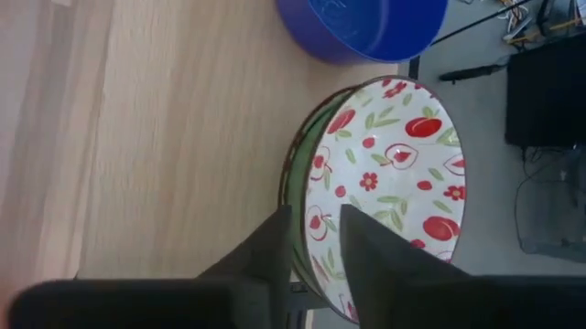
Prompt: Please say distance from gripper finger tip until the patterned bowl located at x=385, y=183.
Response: The fingertips are 8.7 cm from the patterned bowl located at x=385, y=183.

